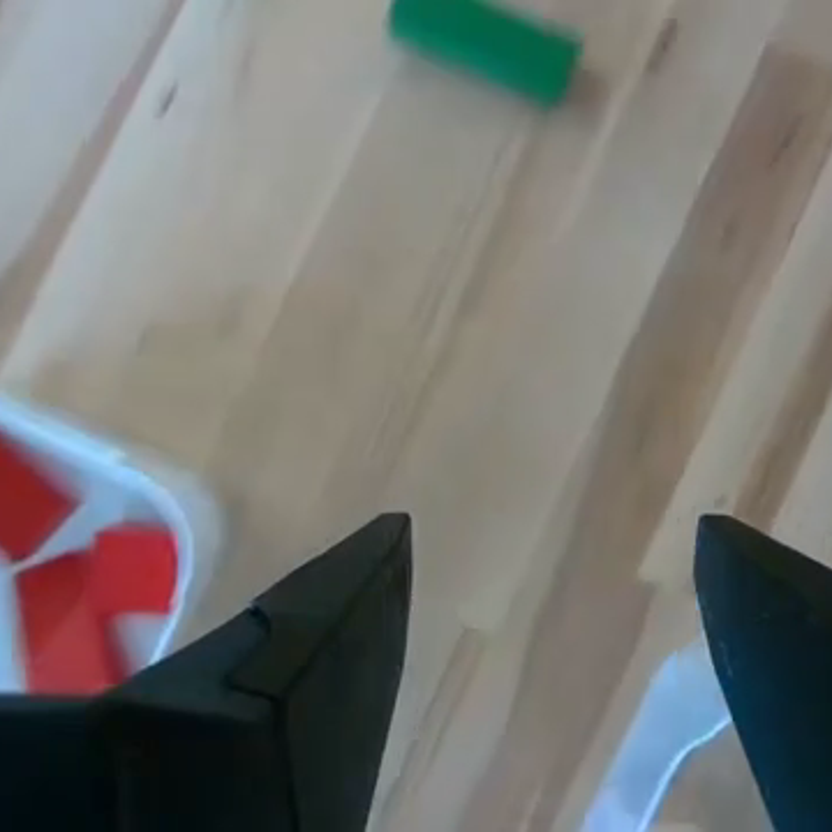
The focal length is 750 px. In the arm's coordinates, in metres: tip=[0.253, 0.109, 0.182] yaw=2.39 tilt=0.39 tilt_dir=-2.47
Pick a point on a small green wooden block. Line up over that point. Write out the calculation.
Small green wooden block: pixel (504, 42)
Spot straight below the gripper: (495, 489)
Gap right in the picture ≈ 0.003 m
Gap up in the picture ≈ 0.178 m
Picture right, in the arm's axes = (cos(yaw), sin(yaw)) = (cos(2.39), sin(2.39)) = (-0.731, 0.683)
Picture up, in the arm's axes = (-sin(yaw), cos(yaw)) = (-0.683, -0.731)
Move = gap right · picture right + gap up · picture up = 0.003 · (-0.731, 0.683) + 0.178 · (-0.683, -0.731) = (-0.124, -0.128) m
Goal = tip + move = (0.253, 0.109) + (-0.124, -0.128) = (0.129, -0.019) m
Length of the move = √((-0.124)² + (-0.128)²) = 0.178 m
Lined up already (within 0.02 m)? 0.178 ≥ 0.02, so no
